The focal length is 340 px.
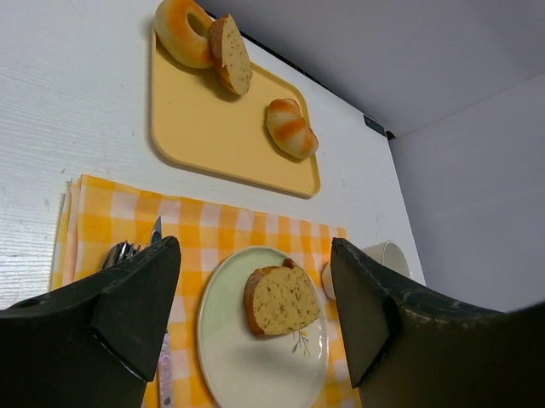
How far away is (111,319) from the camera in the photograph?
8.3cm

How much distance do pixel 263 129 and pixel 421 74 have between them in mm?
435

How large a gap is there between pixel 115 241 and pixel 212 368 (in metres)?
0.16

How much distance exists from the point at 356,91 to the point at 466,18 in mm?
249

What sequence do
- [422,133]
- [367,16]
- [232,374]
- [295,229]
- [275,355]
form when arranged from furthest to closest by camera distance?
1. [422,133]
2. [367,16]
3. [295,229]
4. [275,355]
5. [232,374]

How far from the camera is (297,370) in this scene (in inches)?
16.41

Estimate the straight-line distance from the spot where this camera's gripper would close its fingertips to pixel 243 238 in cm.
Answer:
28.1

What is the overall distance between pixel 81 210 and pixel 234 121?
26.2cm

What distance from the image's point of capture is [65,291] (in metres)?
0.09

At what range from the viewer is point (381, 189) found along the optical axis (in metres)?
0.78

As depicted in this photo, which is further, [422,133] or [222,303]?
[422,133]

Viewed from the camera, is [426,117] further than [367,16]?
Yes

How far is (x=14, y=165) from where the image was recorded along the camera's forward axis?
0.28 meters

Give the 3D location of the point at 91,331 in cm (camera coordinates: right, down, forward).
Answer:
(-3.9, 2.8, 7.4)

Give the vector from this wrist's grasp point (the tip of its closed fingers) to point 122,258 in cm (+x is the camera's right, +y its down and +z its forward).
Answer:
(-12.3, 2.9, 14.7)

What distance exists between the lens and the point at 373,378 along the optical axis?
9.0cm

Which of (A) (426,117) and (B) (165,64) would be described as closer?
(B) (165,64)

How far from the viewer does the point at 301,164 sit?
57.8cm

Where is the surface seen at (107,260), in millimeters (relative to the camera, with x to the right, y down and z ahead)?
(-140, 47, 294)

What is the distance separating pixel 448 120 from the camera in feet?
2.83

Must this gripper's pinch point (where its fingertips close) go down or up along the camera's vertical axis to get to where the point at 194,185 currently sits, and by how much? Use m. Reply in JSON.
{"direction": "up", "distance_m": 0.043}

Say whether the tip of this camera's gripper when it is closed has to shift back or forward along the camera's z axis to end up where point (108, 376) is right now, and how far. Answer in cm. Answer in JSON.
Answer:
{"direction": "back", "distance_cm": 6.8}

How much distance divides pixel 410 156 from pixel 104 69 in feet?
2.62

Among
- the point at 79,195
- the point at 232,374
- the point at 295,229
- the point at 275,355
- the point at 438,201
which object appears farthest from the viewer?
the point at 438,201

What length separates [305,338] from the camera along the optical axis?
1.456 ft

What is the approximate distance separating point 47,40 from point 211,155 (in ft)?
0.69

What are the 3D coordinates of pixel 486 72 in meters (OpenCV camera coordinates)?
(0.485, -0.297, 0.727)
